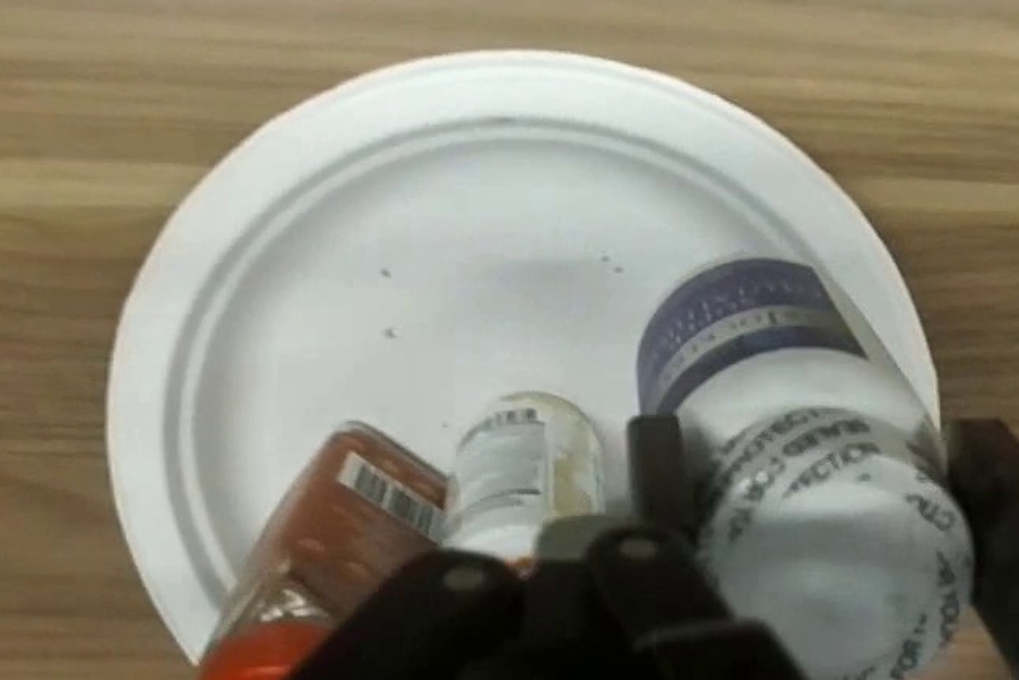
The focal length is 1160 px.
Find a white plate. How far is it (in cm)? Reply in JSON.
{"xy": [420, 257], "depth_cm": 30.6}
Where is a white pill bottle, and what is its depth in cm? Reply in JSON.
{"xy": [833, 545], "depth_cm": 15.5}
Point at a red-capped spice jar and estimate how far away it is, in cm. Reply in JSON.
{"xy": [357, 518], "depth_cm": 27.6}
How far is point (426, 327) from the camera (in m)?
0.313
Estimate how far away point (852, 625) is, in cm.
15.9
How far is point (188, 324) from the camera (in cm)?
29.4
